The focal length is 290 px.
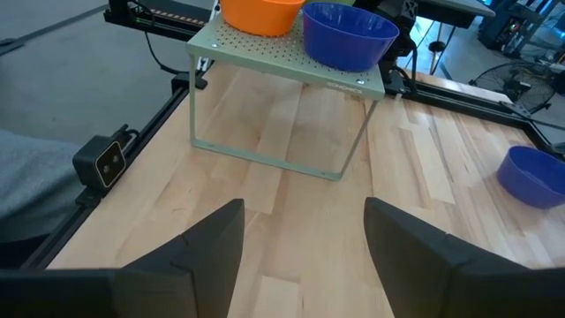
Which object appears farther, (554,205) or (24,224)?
(24,224)

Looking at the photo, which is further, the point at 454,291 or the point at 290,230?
the point at 290,230

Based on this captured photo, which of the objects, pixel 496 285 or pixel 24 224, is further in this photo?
pixel 24 224

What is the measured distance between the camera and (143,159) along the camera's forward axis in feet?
1.281

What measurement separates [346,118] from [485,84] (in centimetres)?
259.6

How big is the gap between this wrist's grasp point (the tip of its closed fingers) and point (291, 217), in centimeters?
26.4

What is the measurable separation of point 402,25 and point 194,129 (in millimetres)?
447

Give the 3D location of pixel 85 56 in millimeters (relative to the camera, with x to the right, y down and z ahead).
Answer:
(-1464, -790, 2134)

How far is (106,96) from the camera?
1.841 metres

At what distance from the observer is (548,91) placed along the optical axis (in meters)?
2.342

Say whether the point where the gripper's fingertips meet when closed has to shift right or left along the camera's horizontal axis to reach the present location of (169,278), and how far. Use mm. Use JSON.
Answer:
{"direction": "left", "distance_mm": 29}

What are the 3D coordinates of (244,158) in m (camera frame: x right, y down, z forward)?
(-0.052, -0.005, 0.427)

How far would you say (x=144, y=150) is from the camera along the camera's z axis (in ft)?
1.321

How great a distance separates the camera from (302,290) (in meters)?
0.303

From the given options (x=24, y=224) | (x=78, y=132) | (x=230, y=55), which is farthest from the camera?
(x=78, y=132)

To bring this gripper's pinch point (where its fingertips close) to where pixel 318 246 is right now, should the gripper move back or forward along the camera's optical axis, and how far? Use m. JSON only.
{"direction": "forward", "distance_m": 0.236}

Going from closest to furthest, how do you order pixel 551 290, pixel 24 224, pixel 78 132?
1. pixel 551 290
2. pixel 24 224
3. pixel 78 132

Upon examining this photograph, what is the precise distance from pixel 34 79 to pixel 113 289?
246.7 cm

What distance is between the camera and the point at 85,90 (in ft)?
6.066

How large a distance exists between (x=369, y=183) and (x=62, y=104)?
6.455 ft

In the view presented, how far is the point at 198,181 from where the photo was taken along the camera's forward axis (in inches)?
14.98

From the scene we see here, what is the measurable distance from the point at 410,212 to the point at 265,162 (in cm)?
22.4

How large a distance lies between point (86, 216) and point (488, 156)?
674mm

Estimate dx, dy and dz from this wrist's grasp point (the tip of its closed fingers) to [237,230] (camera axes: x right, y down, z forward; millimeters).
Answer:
(-24, 3, -21)

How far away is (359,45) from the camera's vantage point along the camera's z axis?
310mm

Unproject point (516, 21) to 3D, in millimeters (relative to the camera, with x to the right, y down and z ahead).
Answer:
(3232, -1919, 3883)

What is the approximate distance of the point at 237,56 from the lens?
0.324 metres
